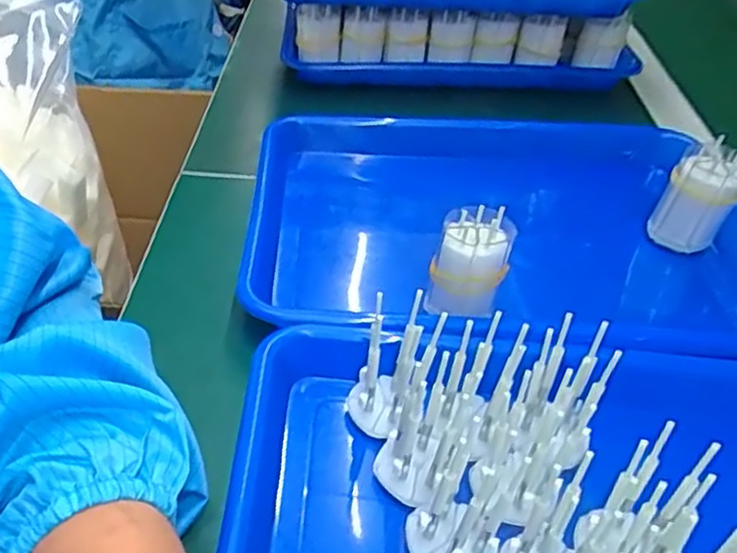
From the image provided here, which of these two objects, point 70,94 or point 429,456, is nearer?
point 429,456

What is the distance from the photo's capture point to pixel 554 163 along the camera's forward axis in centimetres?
60.5

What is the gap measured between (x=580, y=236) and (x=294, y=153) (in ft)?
0.823

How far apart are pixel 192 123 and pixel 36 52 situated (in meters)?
0.345

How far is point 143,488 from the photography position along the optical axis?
9.51 inches

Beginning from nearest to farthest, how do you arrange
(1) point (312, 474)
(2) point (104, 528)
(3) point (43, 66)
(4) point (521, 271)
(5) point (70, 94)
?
1. (2) point (104, 528)
2. (1) point (312, 474)
3. (3) point (43, 66)
4. (5) point (70, 94)
5. (4) point (521, 271)

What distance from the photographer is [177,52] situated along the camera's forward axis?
114.2cm

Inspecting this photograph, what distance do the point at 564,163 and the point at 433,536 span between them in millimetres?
381

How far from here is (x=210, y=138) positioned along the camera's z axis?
2.513 ft

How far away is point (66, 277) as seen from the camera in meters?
0.314

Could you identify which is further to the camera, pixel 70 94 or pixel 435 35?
pixel 435 35

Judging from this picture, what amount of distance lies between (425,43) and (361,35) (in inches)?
2.41

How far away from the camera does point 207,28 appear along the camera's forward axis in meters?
1.145

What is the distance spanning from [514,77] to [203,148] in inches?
12.71

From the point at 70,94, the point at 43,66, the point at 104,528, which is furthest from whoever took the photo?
the point at 70,94

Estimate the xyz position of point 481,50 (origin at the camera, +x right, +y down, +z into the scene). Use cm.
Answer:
(10.0, -21.2, 71.2)

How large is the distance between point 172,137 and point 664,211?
0.507 meters

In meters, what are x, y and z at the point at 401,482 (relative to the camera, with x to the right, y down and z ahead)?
(0.014, 0.096, 0.328)

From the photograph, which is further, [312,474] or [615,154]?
[615,154]

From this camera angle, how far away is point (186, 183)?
56.9cm

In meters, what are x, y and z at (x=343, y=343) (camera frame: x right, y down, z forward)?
(-0.015, 0.037, 0.384)

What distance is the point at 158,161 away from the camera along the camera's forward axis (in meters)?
0.795

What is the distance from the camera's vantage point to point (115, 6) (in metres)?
1.110
